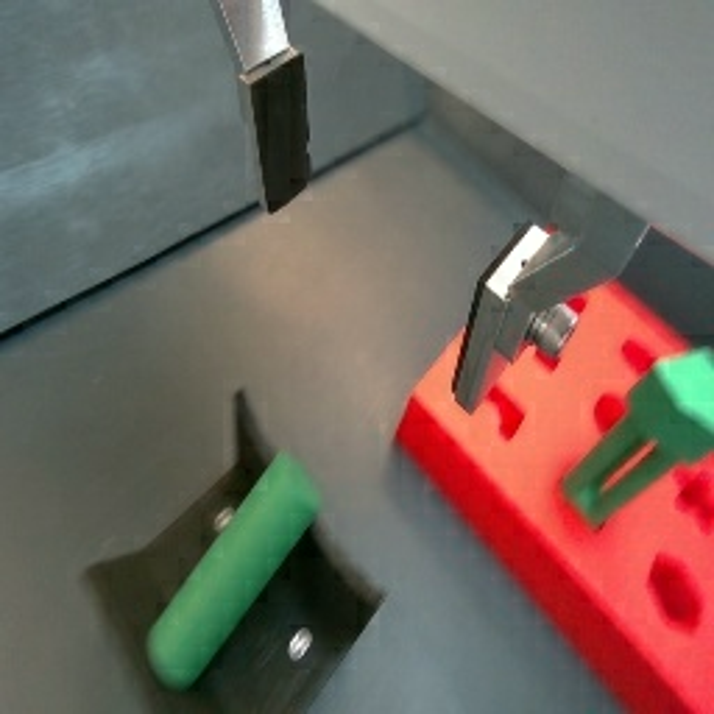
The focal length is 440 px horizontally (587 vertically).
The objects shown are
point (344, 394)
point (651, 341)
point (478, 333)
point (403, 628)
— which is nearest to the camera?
point (478, 333)

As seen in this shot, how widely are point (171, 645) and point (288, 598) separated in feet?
0.244

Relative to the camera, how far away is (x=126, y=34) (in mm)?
364

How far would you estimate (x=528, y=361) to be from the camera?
1.136 feet

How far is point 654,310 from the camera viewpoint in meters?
0.462

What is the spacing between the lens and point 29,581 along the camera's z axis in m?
0.256

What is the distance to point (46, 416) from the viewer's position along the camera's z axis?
11.91 inches

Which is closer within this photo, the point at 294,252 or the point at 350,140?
the point at 294,252

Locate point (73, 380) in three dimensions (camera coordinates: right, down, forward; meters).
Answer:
(-0.203, 0.013, 0.319)

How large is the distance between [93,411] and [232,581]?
0.165 m

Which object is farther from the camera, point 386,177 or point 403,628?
point 386,177

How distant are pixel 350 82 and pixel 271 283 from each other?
22.7 cm

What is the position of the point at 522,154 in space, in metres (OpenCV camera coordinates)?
(0.207, -0.181, 0.515)

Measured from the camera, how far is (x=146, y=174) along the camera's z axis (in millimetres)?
374

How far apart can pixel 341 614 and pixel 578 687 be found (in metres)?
0.167

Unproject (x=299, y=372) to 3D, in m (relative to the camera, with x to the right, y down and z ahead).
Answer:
(-0.041, 0.010, 0.361)

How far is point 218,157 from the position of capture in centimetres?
41.1

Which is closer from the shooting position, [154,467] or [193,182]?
[154,467]

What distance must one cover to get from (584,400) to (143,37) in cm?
43.1

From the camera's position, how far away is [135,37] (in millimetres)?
368

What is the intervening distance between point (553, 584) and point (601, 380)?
0.137m

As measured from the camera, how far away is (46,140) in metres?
0.331

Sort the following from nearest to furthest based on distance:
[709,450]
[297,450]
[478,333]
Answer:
[478,333] < [709,450] < [297,450]
